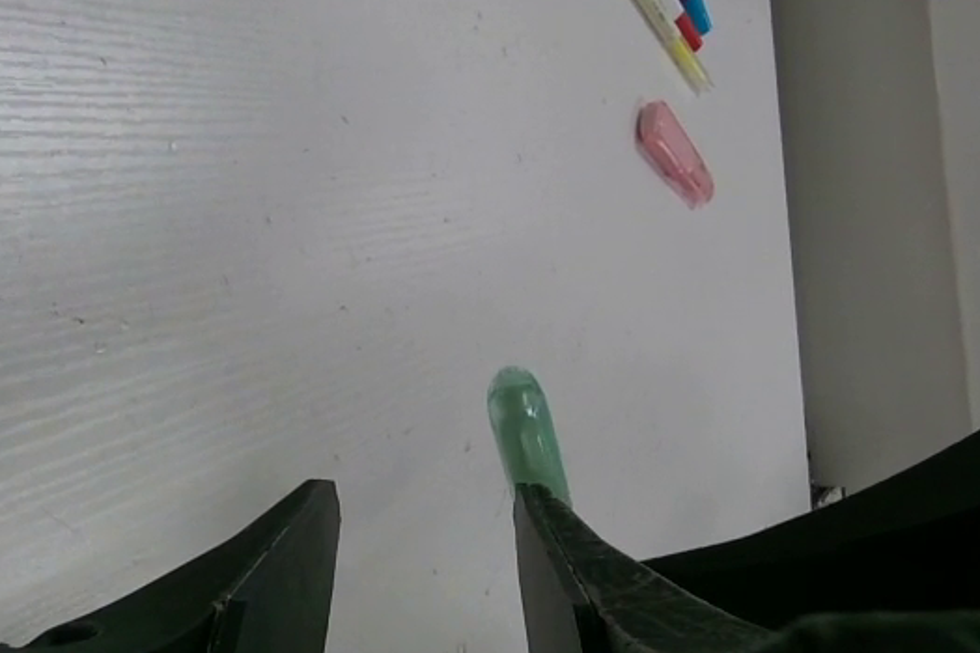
Operator: If the image were wrongly displayed as its mirror image, which way would one look from the green tube at (519, 415) to find the yellow pen at (682, 58), right or left?
Robot: Left.
Operator: If you stood in front of the camera, facing it, which way, right or left, would you turn your head to look straight at the yellow pen at (682, 58)?
Robot: Left.
Operator: Under the convention that brightness falls off with distance from the lens in a depth image, which object shows up more dimly, the green tube at (519, 415) or the yellow pen at (682, 58)?
Robot: The yellow pen.
